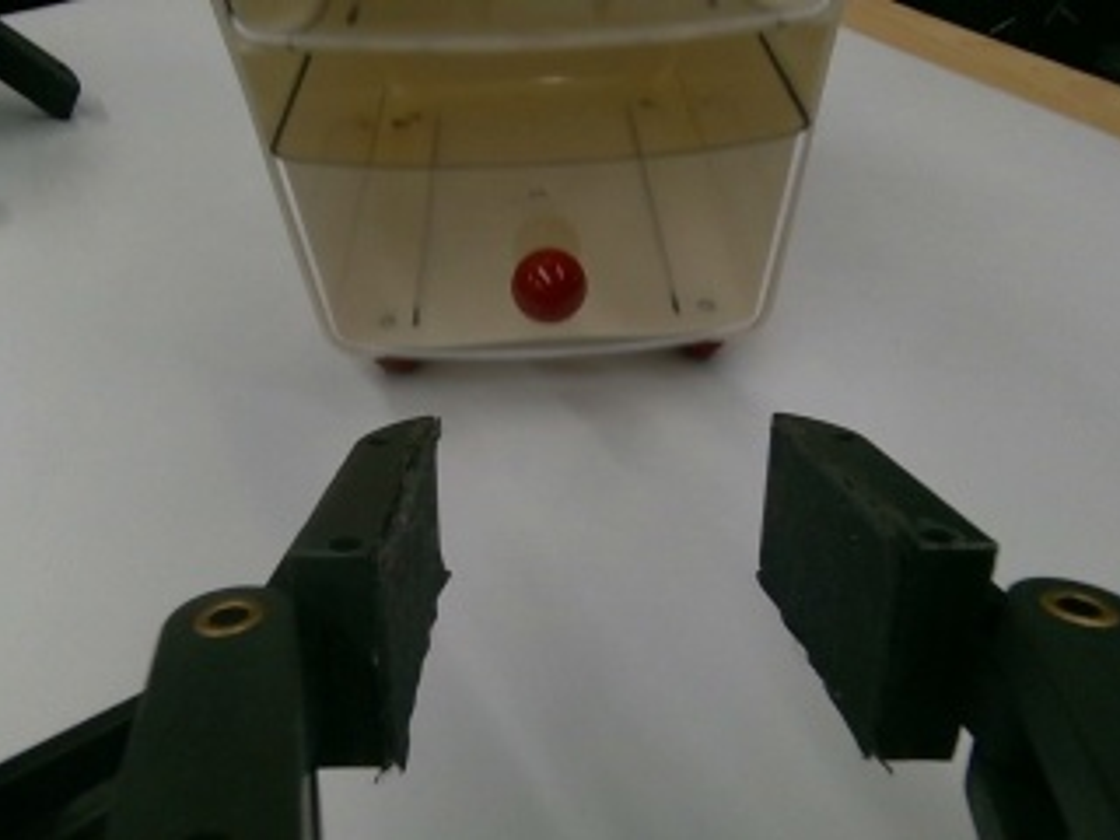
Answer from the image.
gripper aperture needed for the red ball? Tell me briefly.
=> About 0.7 inches.
